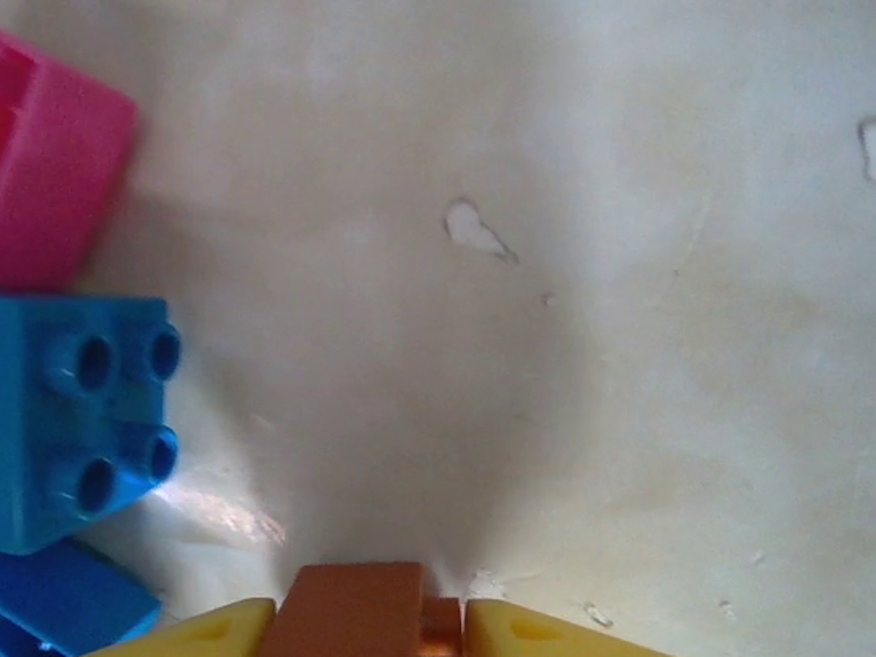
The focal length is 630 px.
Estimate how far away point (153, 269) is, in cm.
10.2
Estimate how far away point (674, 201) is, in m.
0.082
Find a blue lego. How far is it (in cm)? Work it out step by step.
Position in the image: (8, 413)
Opposite edges: (7, 551), (19, 297)
Apparent size = √((19 − 7)² + (551 − 297)²) = 254 px
Physical size ≈ 3.1 cm
Distance = focal length × physical size ÷ apparent size = 630 × 3.1 ÷ 254 = 7.7 cm
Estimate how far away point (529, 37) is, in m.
0.084
